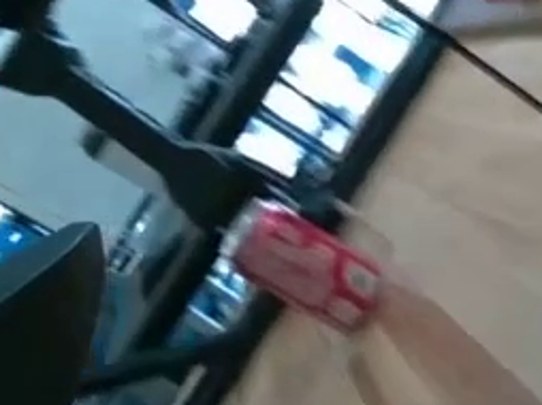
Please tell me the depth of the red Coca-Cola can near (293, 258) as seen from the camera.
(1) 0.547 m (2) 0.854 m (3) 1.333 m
(1) 0.547 m
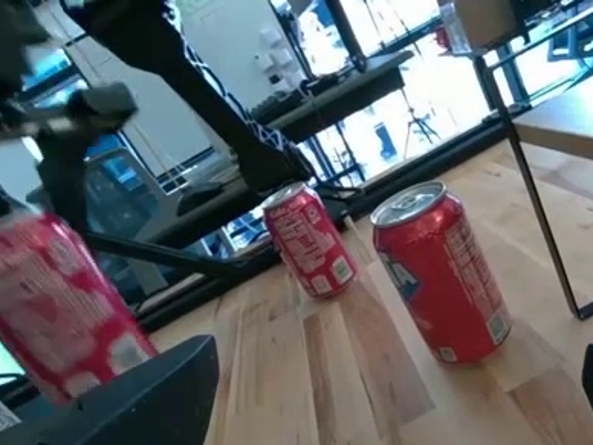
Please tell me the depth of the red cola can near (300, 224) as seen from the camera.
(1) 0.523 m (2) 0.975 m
(1) 0.523 m
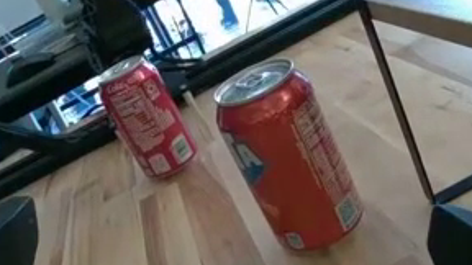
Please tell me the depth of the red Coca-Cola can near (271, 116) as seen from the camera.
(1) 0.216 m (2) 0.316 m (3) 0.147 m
(2) 0.316 m
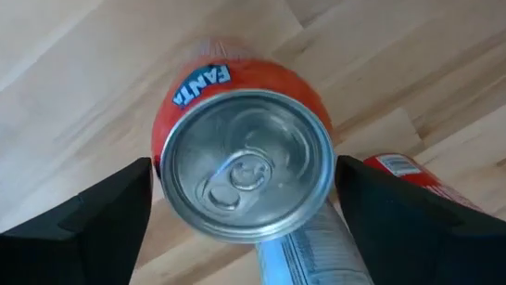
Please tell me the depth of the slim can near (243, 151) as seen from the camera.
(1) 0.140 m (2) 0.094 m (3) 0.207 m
(2) 0.094 m
